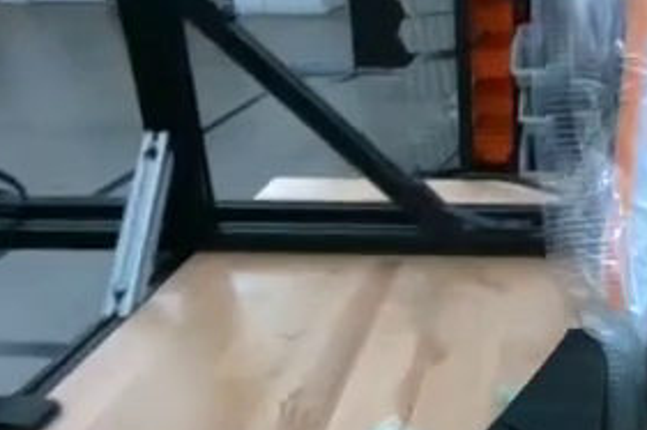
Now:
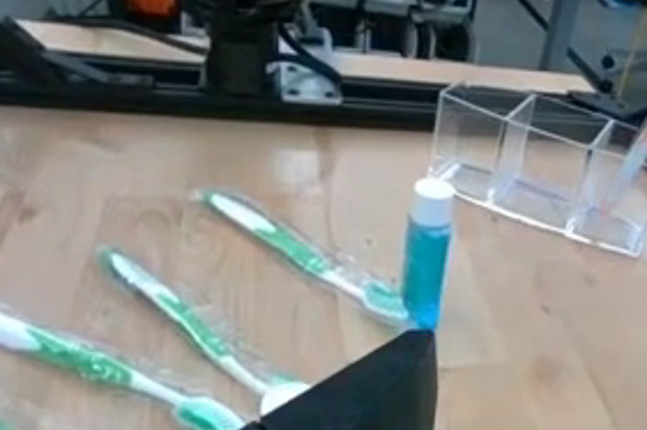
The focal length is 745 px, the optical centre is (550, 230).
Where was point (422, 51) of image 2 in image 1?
out of view
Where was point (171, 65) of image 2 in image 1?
[544, 209]
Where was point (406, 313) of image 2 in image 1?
out of view
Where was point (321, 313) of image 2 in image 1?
out of view
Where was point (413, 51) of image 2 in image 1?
out of view
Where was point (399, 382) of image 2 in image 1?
on the gripper
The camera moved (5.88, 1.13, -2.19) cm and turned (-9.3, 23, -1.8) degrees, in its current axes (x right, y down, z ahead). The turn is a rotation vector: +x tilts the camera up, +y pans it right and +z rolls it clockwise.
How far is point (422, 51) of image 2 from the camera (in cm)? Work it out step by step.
Match in image 1: out of view, so can't triangulate
Depth ≈ 232.7 cm
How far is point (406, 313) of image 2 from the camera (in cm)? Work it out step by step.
Match in image 1: out of view, so can't triangulate
Depth ≈ 44.4 cm
